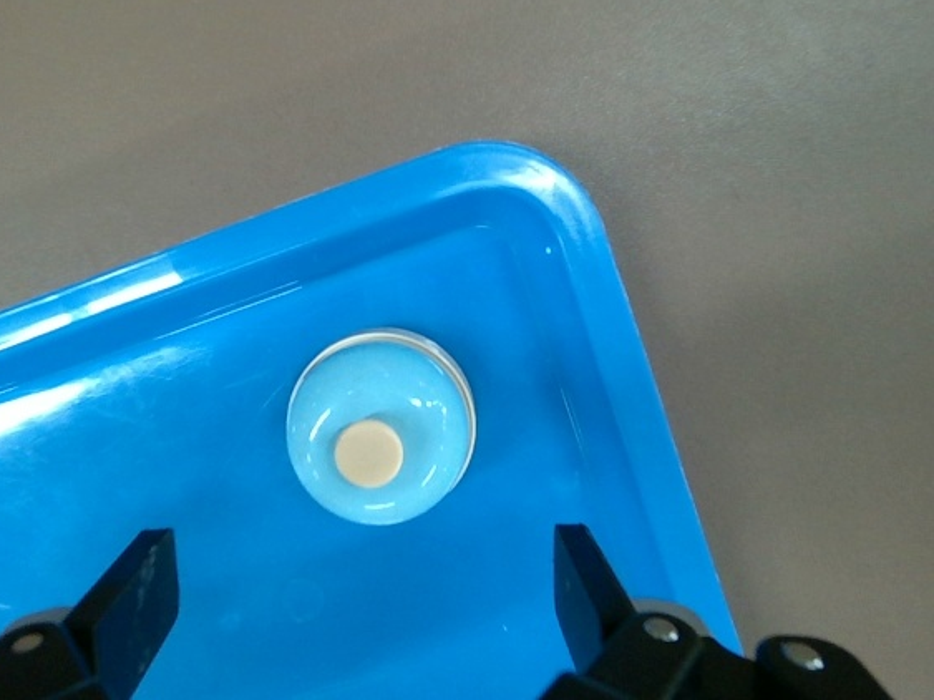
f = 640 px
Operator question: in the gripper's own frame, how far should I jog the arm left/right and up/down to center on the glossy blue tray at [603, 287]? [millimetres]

The alignment correction needed for the glossy blue tray at [603, 287] in the tool frame is 69 millimetres to the right and 61 millimetres up.

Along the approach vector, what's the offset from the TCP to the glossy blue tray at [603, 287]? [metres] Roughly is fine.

0.03 metres forward.

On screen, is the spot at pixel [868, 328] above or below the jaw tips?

The spot at pixel [868, 328] appears above the jaw tips in the photo.

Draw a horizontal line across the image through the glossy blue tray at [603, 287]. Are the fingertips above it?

No.

